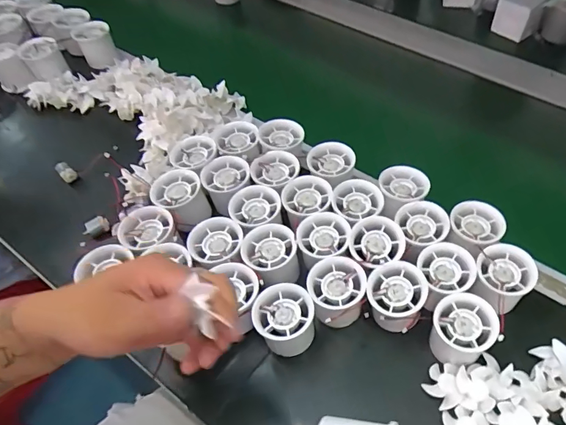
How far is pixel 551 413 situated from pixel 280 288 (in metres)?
0.27

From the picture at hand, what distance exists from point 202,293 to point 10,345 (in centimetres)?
15.3

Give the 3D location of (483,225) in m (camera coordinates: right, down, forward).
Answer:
(0.214, 0.013, 0.425)

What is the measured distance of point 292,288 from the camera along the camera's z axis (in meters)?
0.40

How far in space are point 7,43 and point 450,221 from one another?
0.71 metres

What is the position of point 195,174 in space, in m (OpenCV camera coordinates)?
(-0.098, -0.042, 0.505)

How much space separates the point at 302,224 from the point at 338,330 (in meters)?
0.12

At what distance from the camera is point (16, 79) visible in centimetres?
70.2

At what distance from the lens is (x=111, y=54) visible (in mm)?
729

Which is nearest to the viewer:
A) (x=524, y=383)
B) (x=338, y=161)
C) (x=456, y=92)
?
(x=524, y=383)

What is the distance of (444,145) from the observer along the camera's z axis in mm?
1534

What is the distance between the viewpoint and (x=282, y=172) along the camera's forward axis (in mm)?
509

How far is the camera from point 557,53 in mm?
706

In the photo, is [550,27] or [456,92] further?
[456,92]

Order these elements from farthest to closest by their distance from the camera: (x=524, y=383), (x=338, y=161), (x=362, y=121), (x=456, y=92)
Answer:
(x=362, y=121), (x=456, y=92), (x=338, y=161), (x=524, y=383)

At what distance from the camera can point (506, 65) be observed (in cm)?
71.2

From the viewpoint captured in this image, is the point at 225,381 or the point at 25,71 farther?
the point at 25,71

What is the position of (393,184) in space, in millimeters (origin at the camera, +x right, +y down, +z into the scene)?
(128, -31, 473)

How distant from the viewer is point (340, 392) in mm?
386

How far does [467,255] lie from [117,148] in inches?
19.07

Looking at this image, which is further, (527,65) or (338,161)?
(527,65)

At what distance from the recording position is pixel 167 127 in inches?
23.27

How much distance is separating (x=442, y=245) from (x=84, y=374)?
925mm
